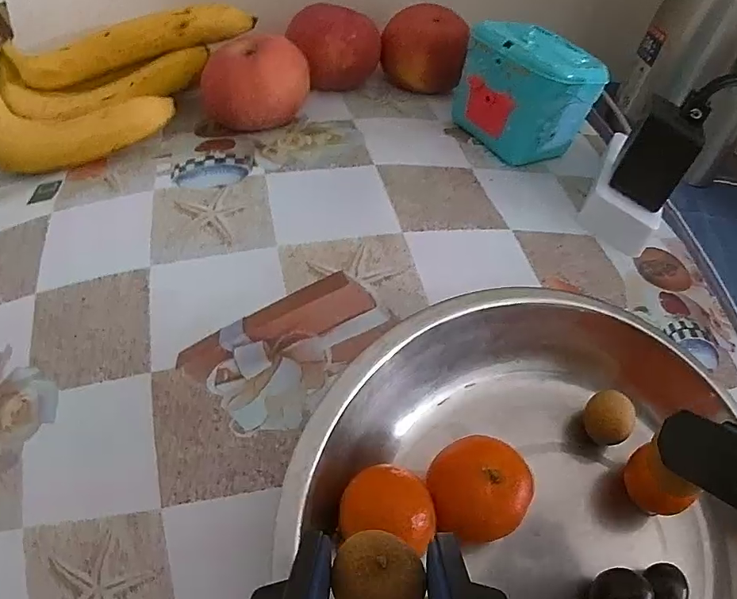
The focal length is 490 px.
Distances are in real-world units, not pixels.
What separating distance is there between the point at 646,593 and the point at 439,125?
319 mm

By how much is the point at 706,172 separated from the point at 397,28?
0.306 m

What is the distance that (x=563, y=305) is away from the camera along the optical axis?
0.208 metres

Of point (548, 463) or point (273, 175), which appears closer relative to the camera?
point (548, 463)

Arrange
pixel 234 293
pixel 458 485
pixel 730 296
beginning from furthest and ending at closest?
pixel 730 296
pixel 234 293
pixel 458 485

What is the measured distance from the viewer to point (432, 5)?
34.8 centimetres

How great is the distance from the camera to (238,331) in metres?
0.215

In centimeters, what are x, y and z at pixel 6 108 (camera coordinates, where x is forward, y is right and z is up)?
(26.4, -25.5, 15.9)

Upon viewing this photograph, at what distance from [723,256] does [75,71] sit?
50.7 cm

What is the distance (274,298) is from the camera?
228mm

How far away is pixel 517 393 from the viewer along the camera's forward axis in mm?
210

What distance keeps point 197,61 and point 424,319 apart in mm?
268

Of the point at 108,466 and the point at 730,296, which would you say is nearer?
the point at 108,466

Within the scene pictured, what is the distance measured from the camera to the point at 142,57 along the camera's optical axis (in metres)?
0.303

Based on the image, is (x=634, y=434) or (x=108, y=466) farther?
(x=634, y=434)

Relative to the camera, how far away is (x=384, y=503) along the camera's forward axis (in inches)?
5.74

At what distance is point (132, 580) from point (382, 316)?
158 mm

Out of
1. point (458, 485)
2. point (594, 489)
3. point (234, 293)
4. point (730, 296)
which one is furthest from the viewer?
point (730, 296)

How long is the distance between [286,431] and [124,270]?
123 mm

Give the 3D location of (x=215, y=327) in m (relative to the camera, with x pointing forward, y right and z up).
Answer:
(0.216, -0.070, -0.011)

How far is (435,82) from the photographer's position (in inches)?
14.29

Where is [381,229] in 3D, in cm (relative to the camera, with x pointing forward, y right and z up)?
(26.4, 0.7, 3.8)

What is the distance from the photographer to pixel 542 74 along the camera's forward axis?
0.264 metres
